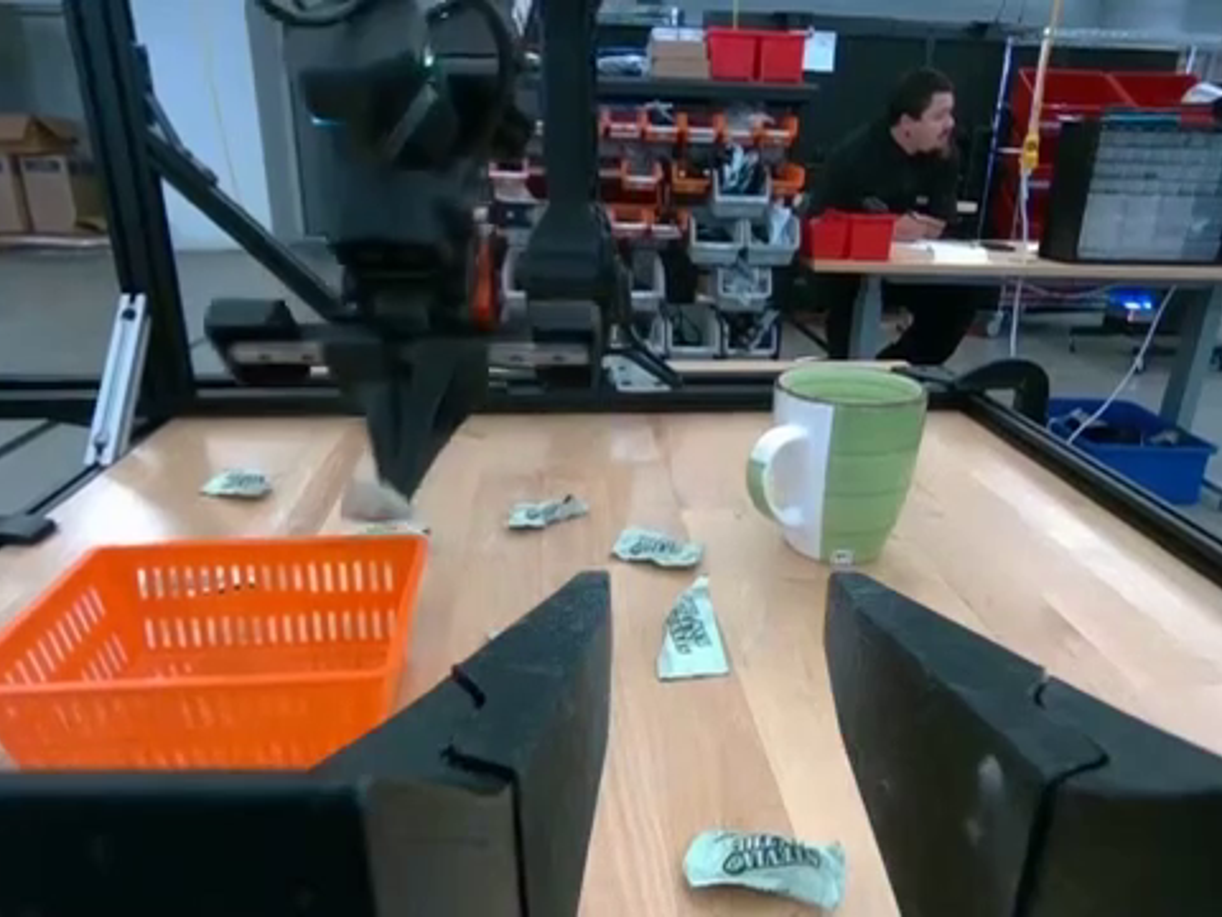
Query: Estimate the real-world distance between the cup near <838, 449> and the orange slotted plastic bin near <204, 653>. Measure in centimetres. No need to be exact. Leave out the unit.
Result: 34
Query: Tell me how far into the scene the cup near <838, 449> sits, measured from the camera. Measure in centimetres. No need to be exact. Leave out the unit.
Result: 45
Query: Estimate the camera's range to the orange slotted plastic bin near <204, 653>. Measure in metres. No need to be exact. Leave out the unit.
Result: 0.39
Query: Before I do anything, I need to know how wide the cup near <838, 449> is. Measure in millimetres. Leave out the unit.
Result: 88
